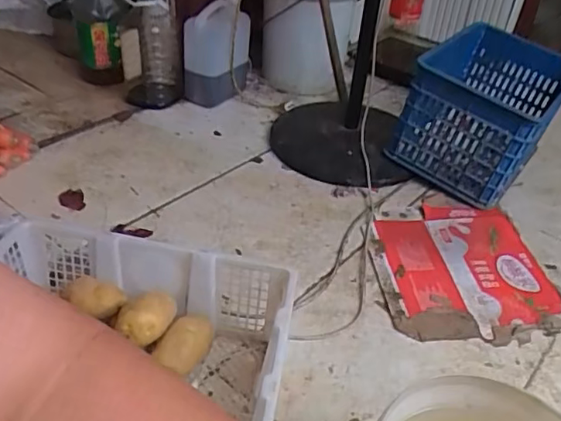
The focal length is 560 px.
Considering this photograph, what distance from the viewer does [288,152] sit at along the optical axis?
4.591 feet

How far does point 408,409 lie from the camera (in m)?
0.645

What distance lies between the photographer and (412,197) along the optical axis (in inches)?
52.49

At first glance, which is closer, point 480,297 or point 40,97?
point 480,297

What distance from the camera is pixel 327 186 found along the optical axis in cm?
132.9

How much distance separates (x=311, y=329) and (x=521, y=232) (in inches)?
21.51

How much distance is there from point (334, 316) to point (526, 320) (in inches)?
13.89

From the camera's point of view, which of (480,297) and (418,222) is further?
(418,222)

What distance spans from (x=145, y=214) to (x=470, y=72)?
95.9 centimetres

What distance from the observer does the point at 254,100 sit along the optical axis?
1.605 metres

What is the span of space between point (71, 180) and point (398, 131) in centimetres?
76.7

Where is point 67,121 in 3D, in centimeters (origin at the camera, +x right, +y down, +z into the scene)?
(-55.2, -23.0, 144.2)

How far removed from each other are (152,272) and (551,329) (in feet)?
2.351

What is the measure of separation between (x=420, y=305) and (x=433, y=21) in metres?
1.515

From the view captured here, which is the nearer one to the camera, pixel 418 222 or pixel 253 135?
pixel 418 222

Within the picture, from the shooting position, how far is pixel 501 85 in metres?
1.510

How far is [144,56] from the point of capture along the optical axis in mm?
1525

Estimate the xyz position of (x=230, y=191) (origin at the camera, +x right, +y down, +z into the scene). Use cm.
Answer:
(-11.3, -4.3, 128.1)

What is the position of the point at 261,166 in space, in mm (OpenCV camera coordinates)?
(-48, -107, 1373)

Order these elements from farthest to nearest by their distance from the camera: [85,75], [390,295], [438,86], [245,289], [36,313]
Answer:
[85,75] → [438,86] → [390,295] → [245,289] → [36,313]

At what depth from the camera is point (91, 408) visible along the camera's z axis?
0.237m

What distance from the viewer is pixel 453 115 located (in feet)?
4.114

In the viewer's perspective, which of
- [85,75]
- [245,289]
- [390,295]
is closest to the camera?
[245,289]
